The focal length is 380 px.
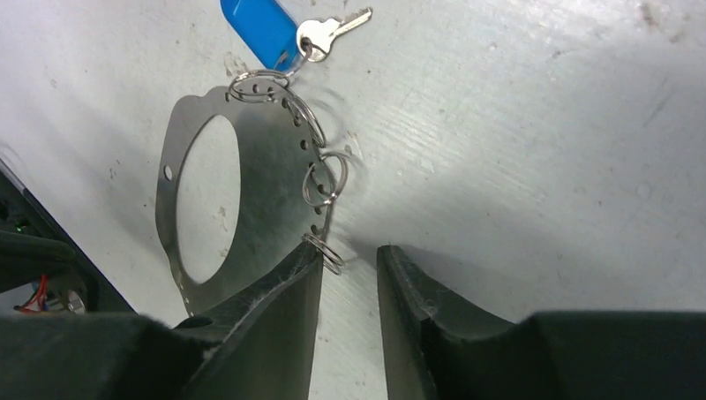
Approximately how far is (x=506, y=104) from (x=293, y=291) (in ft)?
0.267

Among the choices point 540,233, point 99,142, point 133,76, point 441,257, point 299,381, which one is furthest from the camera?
point 99,142

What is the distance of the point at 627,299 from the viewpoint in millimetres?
109

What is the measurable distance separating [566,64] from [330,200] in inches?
3.79

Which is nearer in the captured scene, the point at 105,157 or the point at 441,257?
the point at 441,257

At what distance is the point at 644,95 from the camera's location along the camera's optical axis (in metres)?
0.095

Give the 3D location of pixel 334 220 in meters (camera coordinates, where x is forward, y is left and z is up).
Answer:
(0.163, 0.008, -0.009)

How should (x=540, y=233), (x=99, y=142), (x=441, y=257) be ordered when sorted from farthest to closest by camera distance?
(x=99, y=142) → (x=441, y=257) → (x=540, y=233)

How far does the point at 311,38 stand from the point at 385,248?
8.3 cm

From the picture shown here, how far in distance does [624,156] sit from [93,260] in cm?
37.3

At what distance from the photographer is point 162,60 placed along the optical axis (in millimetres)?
199

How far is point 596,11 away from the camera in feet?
0.317

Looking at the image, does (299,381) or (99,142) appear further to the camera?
(99,142)

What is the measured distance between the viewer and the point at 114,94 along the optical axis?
0.234 metres

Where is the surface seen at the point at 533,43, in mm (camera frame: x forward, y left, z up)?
(106, -50, 43)

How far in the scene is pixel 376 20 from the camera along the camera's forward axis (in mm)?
129

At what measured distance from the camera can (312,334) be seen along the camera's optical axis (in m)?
0.125

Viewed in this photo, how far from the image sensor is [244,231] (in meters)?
0.199

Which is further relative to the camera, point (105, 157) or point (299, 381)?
point (105, 157)

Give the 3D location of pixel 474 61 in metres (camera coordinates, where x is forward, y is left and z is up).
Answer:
(0.116, -0.037, 0.042)

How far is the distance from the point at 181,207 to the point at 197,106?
0.065 meters

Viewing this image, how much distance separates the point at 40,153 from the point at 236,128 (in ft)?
0.843

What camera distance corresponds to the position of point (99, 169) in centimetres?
27.1
